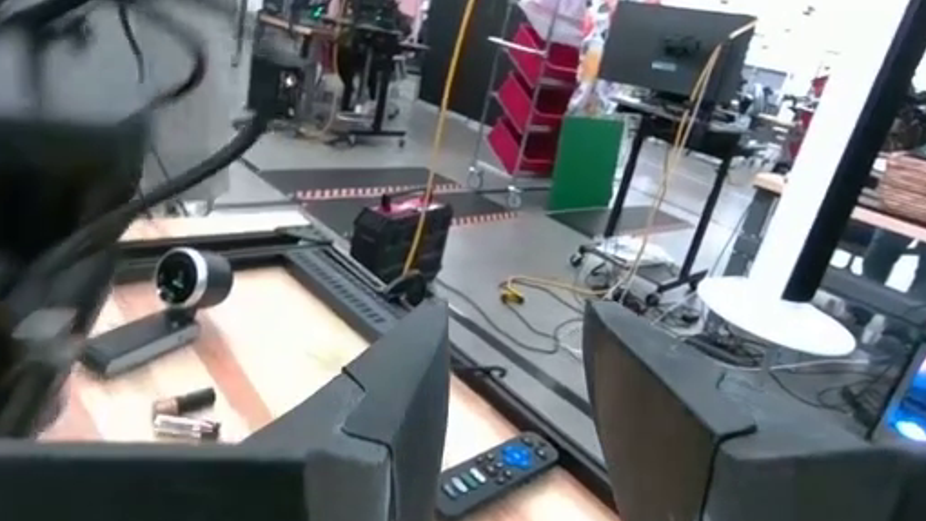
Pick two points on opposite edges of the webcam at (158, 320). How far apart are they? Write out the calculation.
Physical size: about 14.1 cm
Endpoints: (110, 376), (216, 254)
Size in pixels = sqrt((216 - 110)^2 + (376 - 254)^2) = 162 px
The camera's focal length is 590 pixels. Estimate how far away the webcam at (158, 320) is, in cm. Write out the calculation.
Distance from the camera = focal length * physical size / size in pixels = 590 * 14.1 / 162 = 51.4 cm
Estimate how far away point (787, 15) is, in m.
4.322
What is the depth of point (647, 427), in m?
0.077
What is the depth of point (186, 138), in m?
2.430
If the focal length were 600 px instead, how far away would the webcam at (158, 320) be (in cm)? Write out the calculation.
Distance from the camera = focal length * physical size / size in pixels = 600 * 14.1 / 162 = 52.2 cm
